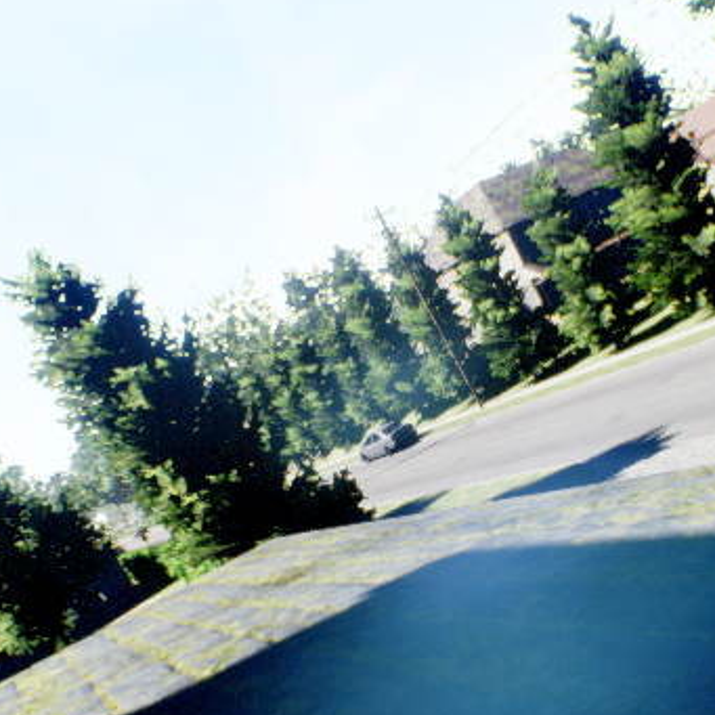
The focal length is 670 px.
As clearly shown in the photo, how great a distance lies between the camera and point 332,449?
57.5 metres

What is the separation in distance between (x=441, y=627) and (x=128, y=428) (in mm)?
13886

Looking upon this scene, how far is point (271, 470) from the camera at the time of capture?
1537cm

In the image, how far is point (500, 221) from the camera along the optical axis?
43057 mm

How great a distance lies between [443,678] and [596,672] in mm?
540

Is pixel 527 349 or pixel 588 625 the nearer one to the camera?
pixel 588 625

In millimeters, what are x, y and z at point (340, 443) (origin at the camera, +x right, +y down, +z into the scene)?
(-1221, 6947, 53428)

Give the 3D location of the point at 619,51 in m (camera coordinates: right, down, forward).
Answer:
(9.86, -11.27, 25.96)

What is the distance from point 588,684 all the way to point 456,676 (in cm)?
51

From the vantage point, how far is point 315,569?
17.7ft

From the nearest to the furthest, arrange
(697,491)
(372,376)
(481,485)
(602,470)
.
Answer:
(697,491)
(602,470)
(481,485)
(372,376)

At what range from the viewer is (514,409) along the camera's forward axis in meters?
30.4

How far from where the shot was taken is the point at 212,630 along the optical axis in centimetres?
432

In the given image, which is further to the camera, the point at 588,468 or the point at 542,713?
the point at 588,468

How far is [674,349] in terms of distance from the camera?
2334cm

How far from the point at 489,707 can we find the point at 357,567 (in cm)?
316

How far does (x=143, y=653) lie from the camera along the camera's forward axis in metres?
4.40

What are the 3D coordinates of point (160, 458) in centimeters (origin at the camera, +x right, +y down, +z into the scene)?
(-442, 235, 1569)

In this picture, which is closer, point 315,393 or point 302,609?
point 302,609

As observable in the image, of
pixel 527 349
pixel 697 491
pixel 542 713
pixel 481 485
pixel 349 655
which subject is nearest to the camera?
pixel 542 713

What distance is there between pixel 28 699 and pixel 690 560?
13.6 feet

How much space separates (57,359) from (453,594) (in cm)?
1410

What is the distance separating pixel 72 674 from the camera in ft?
15.2
